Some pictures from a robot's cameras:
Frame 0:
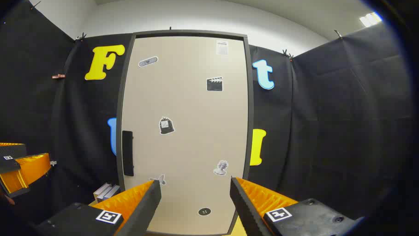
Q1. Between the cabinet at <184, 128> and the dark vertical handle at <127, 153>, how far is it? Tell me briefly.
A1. 6.7 inches

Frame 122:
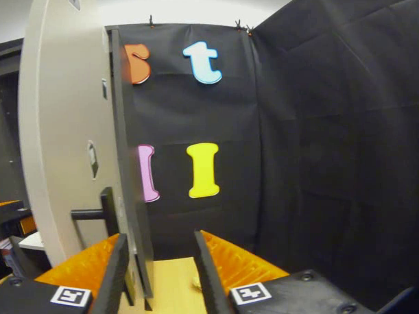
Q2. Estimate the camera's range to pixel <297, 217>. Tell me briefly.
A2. 31.8 inches from the camera.

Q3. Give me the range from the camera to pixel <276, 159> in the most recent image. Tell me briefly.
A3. About 35.8 inches.

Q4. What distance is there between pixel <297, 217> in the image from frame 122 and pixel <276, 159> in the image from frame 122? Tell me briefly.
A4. Somewhere around 11.2 inches.

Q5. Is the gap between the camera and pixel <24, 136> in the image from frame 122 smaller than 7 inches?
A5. yes

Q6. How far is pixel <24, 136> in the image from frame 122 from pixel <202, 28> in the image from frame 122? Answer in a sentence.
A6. I get 41.0 inches.

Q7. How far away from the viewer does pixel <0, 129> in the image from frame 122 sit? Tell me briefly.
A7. Close to 12.6 inches.

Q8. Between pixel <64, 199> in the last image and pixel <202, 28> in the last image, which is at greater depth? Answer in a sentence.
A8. Pixel <202, 28> in the last image is the farther one.

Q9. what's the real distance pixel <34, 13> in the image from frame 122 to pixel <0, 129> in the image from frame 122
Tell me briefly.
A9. Close to 16.6 inches.

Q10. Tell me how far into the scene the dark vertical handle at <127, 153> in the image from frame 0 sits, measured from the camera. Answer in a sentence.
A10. It's 13.0 inches away.

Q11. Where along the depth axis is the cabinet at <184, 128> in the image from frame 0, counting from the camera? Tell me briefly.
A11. Roughly 13.9 inches.

